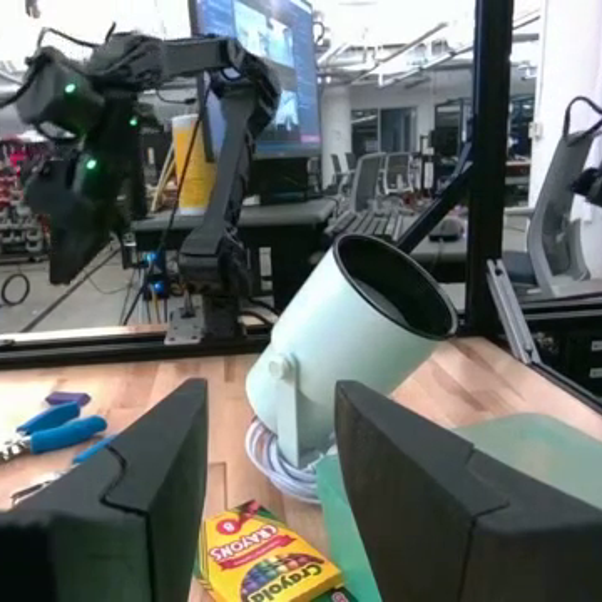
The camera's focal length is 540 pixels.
The z-distance from the camera to the Crayola crayon box located at (260, 566) is 33.6cm.
In the gripper's frame, the Crayola crayon box located at (260, 566) sits relative to its pointing line, up or down, at 21.1cm down.
